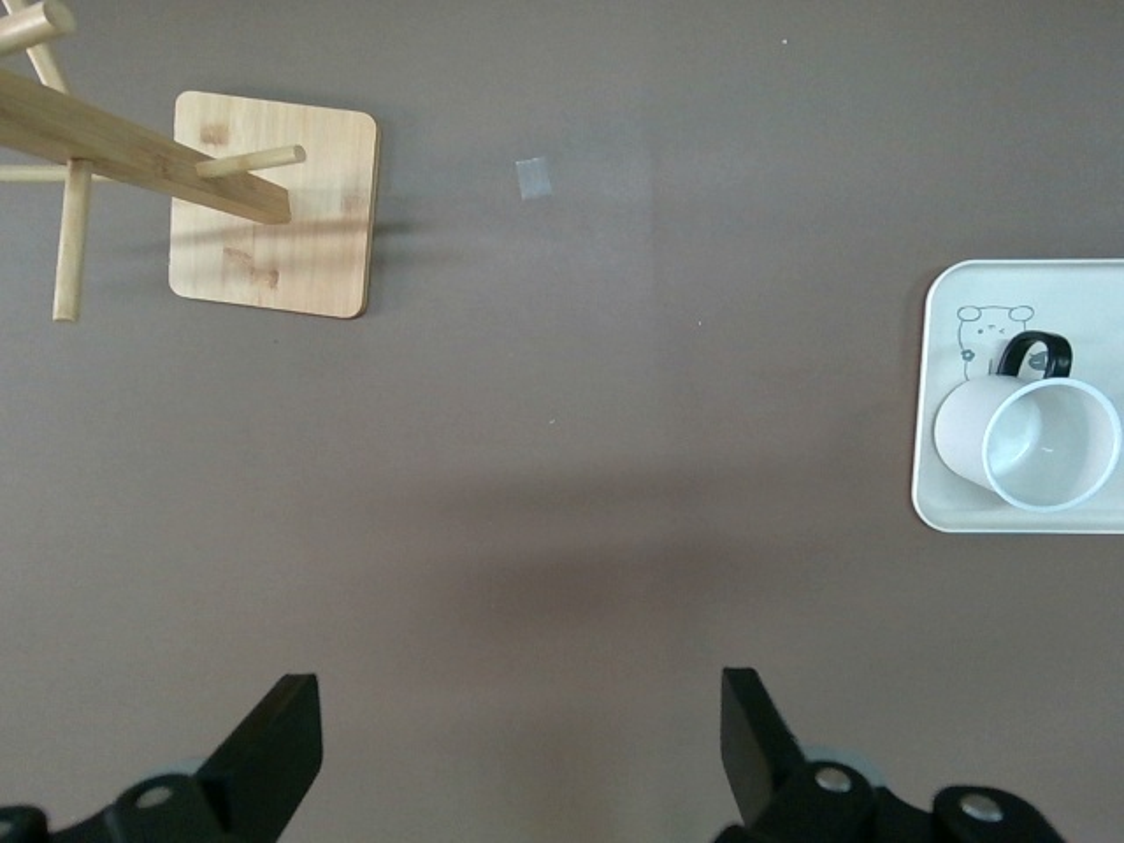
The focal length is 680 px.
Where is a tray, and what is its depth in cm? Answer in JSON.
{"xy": [980, 302], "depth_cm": 53.5}
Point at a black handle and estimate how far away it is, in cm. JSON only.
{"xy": [1059, 355], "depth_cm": 47.6}
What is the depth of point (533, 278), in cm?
54.7
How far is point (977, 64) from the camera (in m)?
0.509
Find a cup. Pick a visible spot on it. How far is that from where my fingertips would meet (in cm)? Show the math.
Where the fingertips would meet: at (524, 686), depth: about 16.4 cm
Cup: at (1037, 443), depth: about 55.1 cm
Ahead = object depth - fingertip depth = 55.1 - 16.4 = 38.7 cm
Right of the fingertips: about 39.4 cm
Down from the fingertips: about -5.1 cm
Distance = sqrt(ahead^2 + right^2 + down^2) = sqrt(38.7^2 + 39.4^2 + (-5.1)^2) = 55.5 cm
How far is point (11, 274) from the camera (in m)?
0.565
